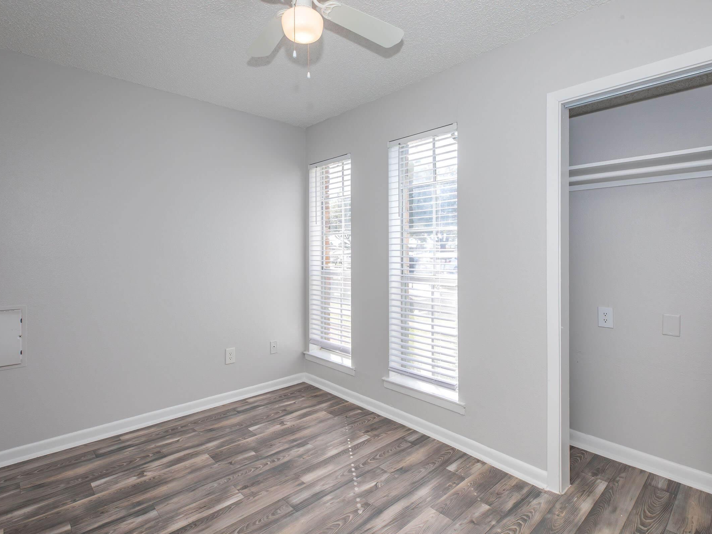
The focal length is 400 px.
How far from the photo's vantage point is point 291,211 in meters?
3.96

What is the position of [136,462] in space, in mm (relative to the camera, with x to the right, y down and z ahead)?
(-1423, 1262, 2551)

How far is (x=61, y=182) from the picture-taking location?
2.69m

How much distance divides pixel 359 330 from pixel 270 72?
217cm

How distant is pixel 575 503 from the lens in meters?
2.13

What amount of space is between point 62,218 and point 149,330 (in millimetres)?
993

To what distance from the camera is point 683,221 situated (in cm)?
235

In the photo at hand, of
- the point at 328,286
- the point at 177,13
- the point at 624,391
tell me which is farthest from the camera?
the point at 328,286

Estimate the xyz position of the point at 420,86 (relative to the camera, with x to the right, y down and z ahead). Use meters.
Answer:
(0.48, -1.34, 2.94)

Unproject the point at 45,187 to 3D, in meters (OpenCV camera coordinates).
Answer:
(-2.07, -0.53, 2.63)

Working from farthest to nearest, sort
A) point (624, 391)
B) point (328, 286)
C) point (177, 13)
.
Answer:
1. point (328, 286)
2. point (624, 391)
3. point (177, 13)

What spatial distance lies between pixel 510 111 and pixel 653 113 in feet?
2.93

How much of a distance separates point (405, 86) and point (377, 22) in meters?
1.51

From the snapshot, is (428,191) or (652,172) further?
(428,191)

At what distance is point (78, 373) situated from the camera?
2759 mm

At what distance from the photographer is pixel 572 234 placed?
9.10 feet

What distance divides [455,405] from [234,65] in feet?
9.15

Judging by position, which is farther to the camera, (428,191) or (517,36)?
(428,191)

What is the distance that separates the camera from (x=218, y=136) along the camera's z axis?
343 centimetres

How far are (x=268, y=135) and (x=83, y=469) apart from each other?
296cm

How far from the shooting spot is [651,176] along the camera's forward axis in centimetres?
242

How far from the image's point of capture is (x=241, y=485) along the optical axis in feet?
7.56

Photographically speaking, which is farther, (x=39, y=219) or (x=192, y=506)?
(x=39, y=219)
